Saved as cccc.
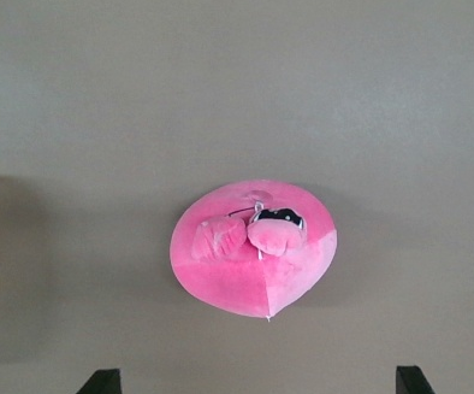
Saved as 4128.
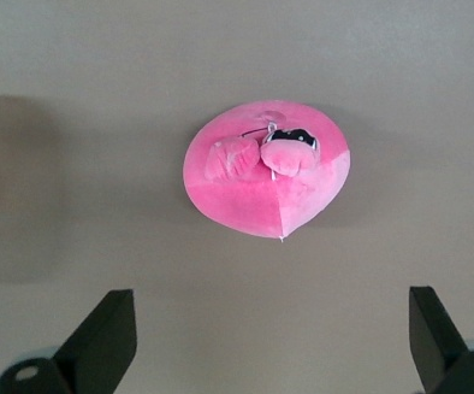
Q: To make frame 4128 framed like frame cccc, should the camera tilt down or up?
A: up
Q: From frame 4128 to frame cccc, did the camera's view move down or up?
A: up
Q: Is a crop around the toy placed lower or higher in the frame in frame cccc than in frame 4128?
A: lower
